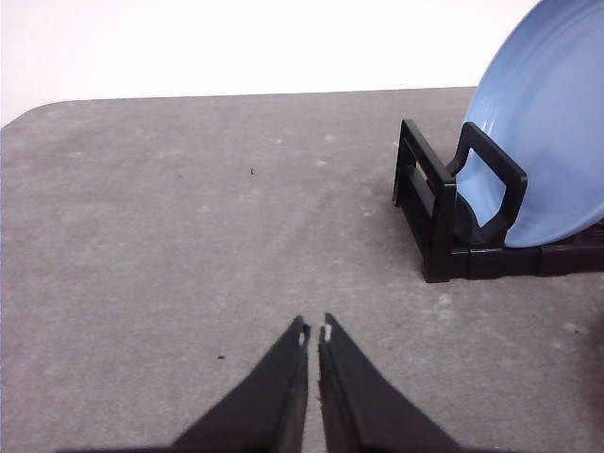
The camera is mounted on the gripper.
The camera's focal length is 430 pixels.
| lens-to-pixel <399, 297> distance | 29.6 cm |
| pixel <259, 140> camera depth | 54.1 cm |
| depth of pixel <300, 227> | 37.2 cm |
| pixel <37, 248> observed depth | 35.5 cm |
| pixel <267, 109> camera distance | 63.7 cm |
| more remote of pixel <372, 126> and pixel <438, 373> | pixel <372, 126> |
| distance pixel <300, 227> to pixel <438, 373> | 17.3 cm |
